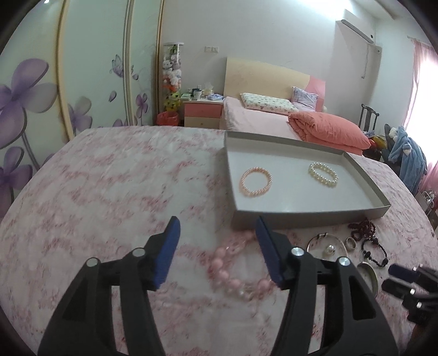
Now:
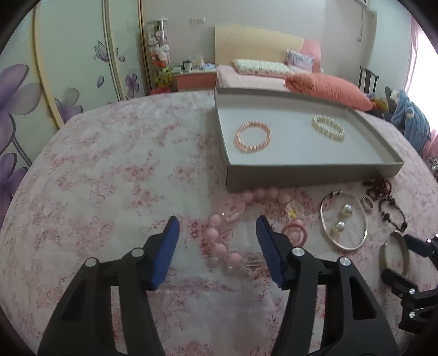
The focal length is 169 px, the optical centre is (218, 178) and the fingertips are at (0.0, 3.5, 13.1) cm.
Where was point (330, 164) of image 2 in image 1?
[318, 213]
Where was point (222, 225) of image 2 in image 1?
[226, 257]
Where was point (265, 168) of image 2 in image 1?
[264, 215]
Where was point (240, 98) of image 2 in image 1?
[247, 143]
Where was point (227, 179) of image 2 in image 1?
[232, 221]
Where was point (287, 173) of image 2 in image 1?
[281, 219]
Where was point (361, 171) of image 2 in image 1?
[348, 215]
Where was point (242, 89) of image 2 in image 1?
[249, 134]
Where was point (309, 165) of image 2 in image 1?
[300, 213]
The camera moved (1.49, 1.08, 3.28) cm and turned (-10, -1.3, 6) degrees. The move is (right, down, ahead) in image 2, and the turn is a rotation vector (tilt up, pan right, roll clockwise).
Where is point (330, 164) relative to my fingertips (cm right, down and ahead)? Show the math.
Same point in image 1: (318, 213)
Lens distortion: too large to triangulate
Depth ≈ 13.9 cm
Right of the camera ≈ 11.0 cm
Down from the camera ≈ -1.4 cm
From the fingertips = (right, down, depth) - fingertips = (11.0, -1.4, 13.9) - (0.0, 3.5, 13.1) = (11.0, -4.9, 0.8) cm
Would the fingertips close on that exact spot? no
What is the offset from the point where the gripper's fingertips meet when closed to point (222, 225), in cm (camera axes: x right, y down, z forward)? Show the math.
Same point in image 1: (226, 257)
Lens distortion: too large to triangulate
Depth ≈ 13.8 cm
Right of the camera ≈ 0.4 cm
Down from the camera ≈ 4.0 cm
From the fingertips = (right, down, depth) - fingertips = (0.4, 4.0, 13.8) - (0.0, 3.5, 13.1) = (0.4, 0.5, 0.7) cm
Would the fingertips close on that exact spot? maybe
